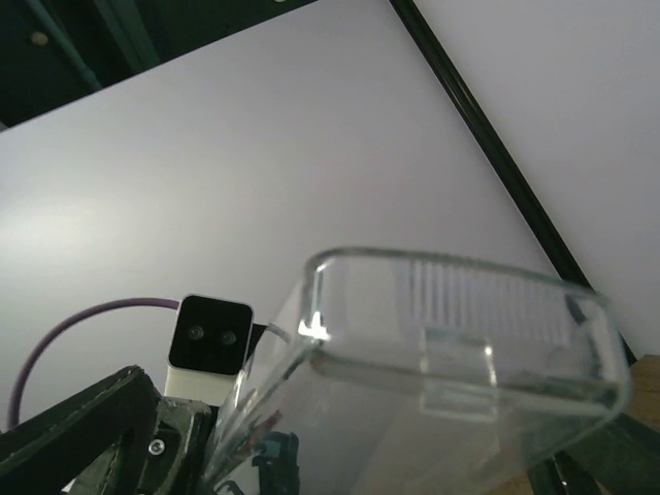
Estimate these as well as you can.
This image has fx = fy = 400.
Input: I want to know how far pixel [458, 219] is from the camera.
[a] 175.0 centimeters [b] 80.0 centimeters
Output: [b] 80.0 centimeters
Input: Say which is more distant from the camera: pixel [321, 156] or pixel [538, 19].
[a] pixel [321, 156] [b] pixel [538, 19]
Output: [a] pixel [321, 156]
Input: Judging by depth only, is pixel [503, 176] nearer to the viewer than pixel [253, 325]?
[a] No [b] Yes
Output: [a] No
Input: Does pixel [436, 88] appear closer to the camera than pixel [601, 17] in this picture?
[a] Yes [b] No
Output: [b] No
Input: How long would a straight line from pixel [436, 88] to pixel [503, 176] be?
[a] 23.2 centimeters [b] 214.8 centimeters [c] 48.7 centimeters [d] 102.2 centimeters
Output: [a] 23.2 centimeters
